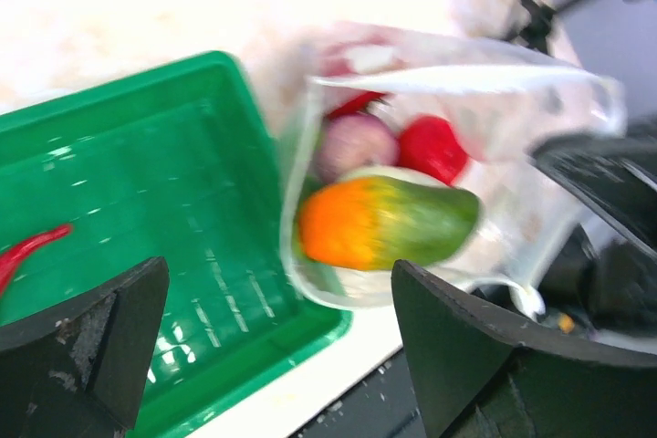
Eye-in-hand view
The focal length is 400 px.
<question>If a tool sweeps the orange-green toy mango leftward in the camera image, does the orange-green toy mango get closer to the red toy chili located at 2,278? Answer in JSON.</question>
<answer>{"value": "yes"}</answer>
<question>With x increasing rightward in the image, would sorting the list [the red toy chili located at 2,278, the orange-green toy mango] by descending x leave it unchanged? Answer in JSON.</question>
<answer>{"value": "no"}</answer>
